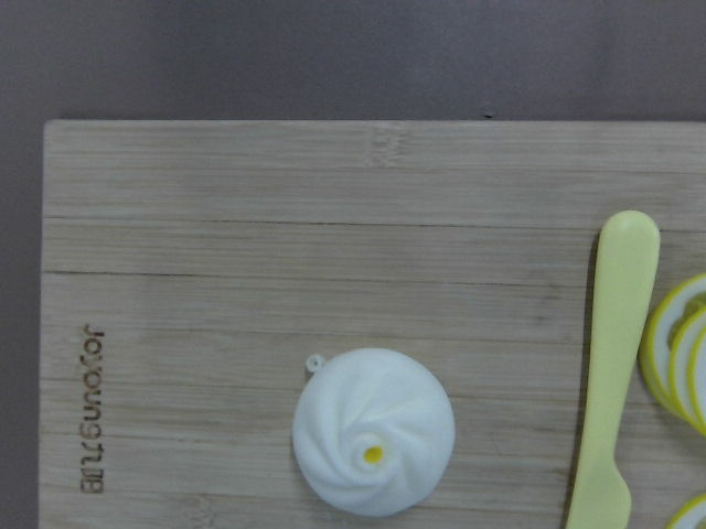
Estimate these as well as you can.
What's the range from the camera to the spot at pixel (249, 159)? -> 20.6 centimetres
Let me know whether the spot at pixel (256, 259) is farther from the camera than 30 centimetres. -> no
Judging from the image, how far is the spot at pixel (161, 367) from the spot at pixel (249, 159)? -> 9.3 centimetres
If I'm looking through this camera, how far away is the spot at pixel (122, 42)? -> 22.3 centimetres
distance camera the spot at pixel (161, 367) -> 20.9 centimetres
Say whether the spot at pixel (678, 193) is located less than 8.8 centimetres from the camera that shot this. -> no
